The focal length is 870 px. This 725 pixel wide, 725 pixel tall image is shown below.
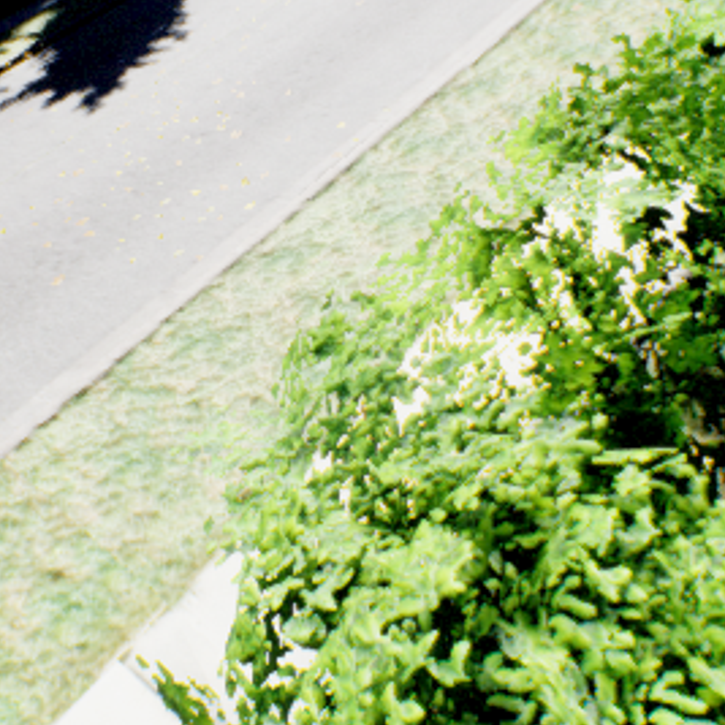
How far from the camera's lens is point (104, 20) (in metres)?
14.0

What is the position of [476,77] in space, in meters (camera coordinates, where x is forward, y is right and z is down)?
(7.93, 1.07, -2.70)

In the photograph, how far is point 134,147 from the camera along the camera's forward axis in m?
9.31

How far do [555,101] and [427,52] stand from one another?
546 centimetres

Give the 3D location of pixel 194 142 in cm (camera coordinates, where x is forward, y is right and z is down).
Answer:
(895, -181, -238)

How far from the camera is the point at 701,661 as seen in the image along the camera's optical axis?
2.07 meters

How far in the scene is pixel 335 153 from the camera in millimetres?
7863

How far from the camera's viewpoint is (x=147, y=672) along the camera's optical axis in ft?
14.3

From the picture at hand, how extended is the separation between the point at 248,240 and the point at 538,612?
201 inches

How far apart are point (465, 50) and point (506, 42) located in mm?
549

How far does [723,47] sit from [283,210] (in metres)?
3.90

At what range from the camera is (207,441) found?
3006 millimetres

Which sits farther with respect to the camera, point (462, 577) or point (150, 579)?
point (150, 579)

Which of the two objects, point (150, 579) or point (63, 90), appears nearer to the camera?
point (150, 579)

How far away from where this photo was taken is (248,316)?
6184mm

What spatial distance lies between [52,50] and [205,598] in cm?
1185

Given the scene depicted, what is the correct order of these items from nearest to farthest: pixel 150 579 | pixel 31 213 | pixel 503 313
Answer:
pixel 503 313 < pixel 150 579 < pixel 31 213

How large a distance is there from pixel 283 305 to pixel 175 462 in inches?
56.1

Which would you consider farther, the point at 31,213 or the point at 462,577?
the point at 31,213

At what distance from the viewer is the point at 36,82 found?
486 inches

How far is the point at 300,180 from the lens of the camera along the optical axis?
303 inches

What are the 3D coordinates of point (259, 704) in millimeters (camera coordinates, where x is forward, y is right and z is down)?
(2143, -247, 748)

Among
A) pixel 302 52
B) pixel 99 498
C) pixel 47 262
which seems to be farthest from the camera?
pixel 302 52
